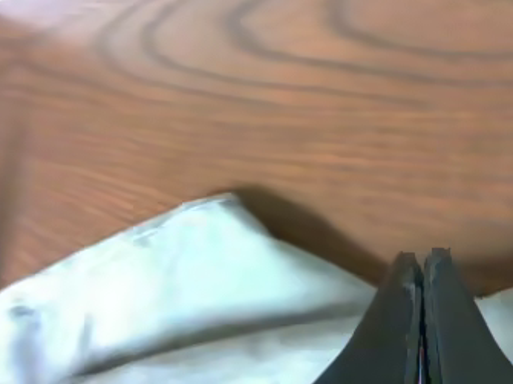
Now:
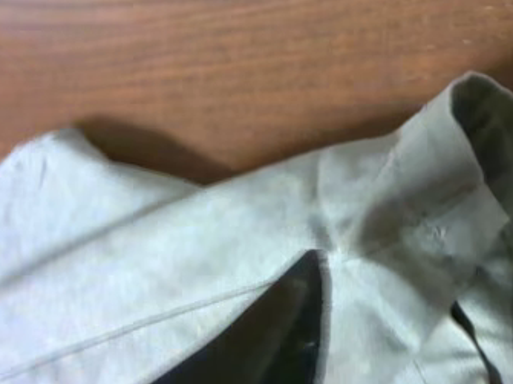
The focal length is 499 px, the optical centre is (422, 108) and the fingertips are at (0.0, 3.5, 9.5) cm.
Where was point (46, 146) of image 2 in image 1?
[215, 210]
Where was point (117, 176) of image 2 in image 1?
[280, 253]
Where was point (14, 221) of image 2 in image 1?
[176, 271]
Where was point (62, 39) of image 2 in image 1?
[229, 109]
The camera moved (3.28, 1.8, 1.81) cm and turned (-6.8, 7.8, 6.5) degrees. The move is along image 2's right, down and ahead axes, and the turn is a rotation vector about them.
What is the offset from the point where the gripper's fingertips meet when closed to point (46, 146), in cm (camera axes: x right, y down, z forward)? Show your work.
In image 1: (215, 210)
Lens distortion: small
With the camera's turn undone = (215, 210) rotated by (6.8, -7.8, -6.5) degrees = (146, 182)
Parallax in x = 146 - 46 = 100 px
Pixels from centre = 146 - 422 = -276 px
Depth = (focal length * move right - pixels from centre * move ahead) / parallax = (499 * 3.28 - (-276) * 1.81) / 100 = (1636.72 - (-499.56)) / 100 = 2136.28 / 100 = 21.4 cm
Right of the camera: about -16.4 cm
Down from the camera: about 1.7 cm
Offset = (right, down, depth) - fingertips = (-16.4, 1.7, 21.4) - (0.0, 3.5, 9.5) = (-16.4, -1.8, 11.9) cm
Between the fingers? no
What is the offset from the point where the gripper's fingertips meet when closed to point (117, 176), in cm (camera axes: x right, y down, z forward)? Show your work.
In image 1: (280, 253)
Lens distortion: small
With the camera's turn undone = (280, 253) rotated by (6.8, -7.8, -6.5) degrees = (223, 215)
Parallax in x = 223 - 117 = 106 px
Pixels from centre = 223 - 422 = -199 px
Depth = (focal length * move right - pixels from centre * move ahead) / parallax = (499 * 3.28 - (-199) * 1.81) / 106 = (1636.72 - (-360.19)) / 106 = 1996.91 / 106 = 18.8 cm
Right of the camera = (x - centre x) * depth / focal length = (117 - 422) * 18.8 / 499 = -11.5 cm
Down from the camera = (y - centre y) * depth / focal length = (176 - 108) * 18.8 / 499 = 2.6 cm
Offset = (right, down, depth) - fingertips = (-11.5, 2.6, 18.8) - (0.0, 3.5, 9.5) = (-11.5, -0.9, 9.3) cm
Between the fingers? no
